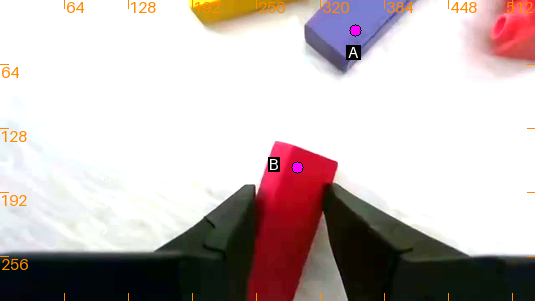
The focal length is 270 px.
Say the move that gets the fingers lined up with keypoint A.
Right: 2.2 centimeters / up: 6.2 centimeters
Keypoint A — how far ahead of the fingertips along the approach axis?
Approx. 1.4 centimeters
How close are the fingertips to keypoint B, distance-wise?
Approx. 1.7 centimeters
